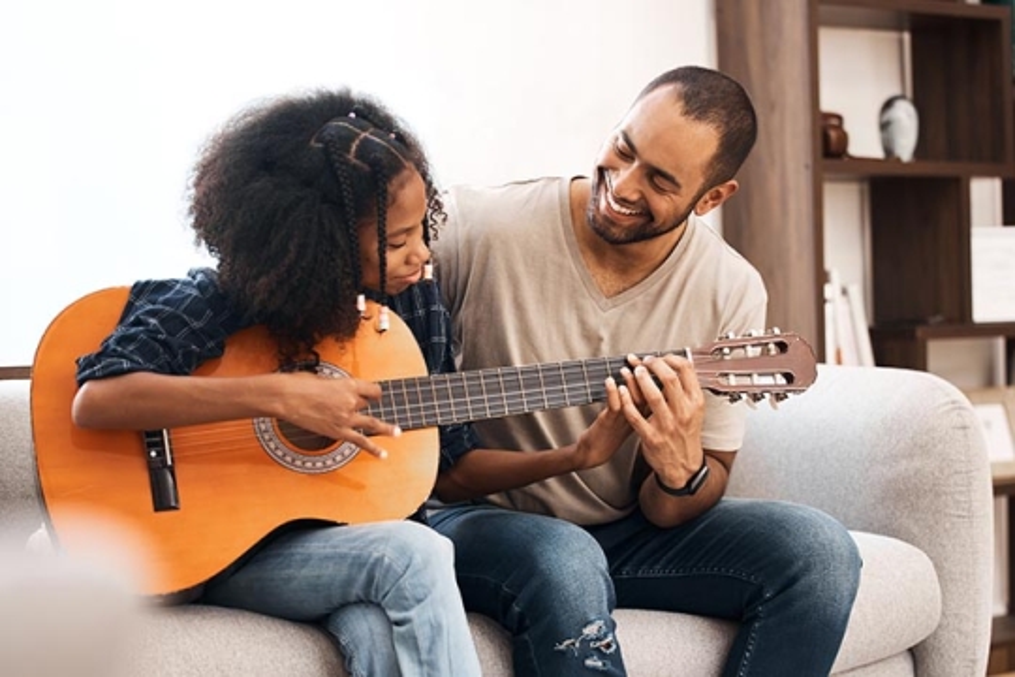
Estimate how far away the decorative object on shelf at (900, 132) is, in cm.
299.2
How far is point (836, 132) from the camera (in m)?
2.818
